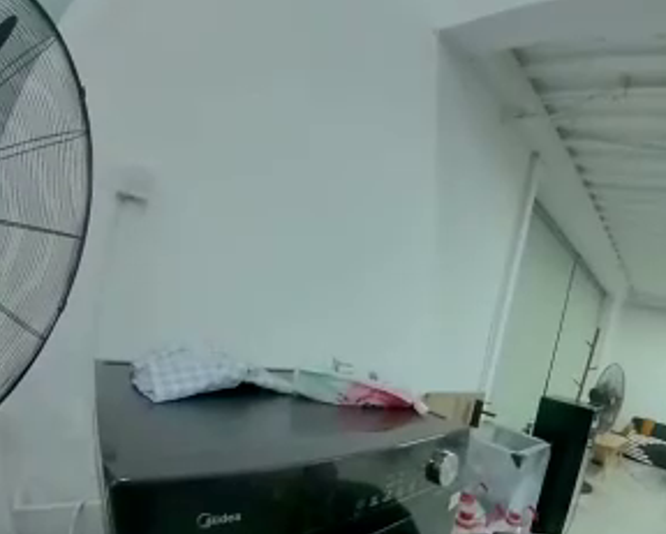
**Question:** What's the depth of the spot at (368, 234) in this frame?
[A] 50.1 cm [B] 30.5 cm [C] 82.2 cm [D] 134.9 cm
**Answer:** [D]

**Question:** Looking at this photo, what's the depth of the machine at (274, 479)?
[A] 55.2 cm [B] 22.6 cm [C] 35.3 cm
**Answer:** [C]

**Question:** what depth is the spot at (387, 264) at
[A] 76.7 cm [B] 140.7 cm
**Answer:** [B]

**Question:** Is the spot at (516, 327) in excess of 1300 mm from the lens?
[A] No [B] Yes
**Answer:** [B]

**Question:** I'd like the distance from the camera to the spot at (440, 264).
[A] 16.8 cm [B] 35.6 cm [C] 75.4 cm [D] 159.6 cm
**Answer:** [D]

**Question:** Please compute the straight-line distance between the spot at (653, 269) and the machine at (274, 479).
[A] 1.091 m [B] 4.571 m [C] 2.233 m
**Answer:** [B]

